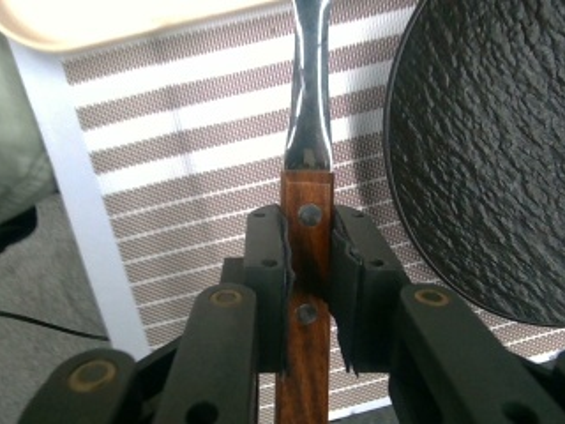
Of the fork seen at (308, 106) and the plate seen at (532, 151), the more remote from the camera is the plate.
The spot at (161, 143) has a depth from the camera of 19.5 cm.
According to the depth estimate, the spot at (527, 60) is 19.4 cm from the camera.
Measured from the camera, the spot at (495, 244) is 20.6 cm away.
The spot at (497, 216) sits 20.6 cm from the camera.
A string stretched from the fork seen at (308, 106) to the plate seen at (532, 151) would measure 16.4 cm.
